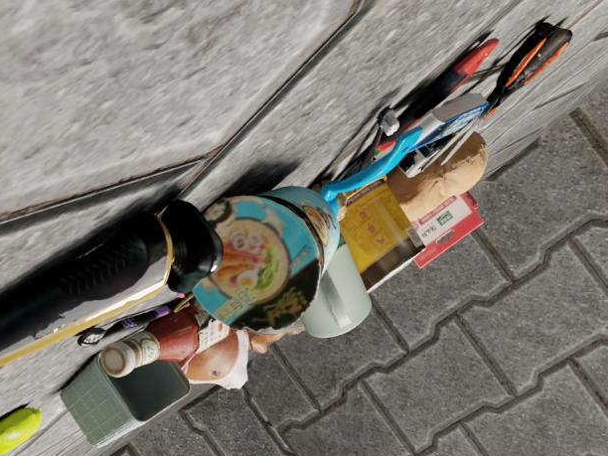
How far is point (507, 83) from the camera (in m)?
0.990
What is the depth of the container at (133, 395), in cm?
102.3
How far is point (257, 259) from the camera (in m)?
0.688
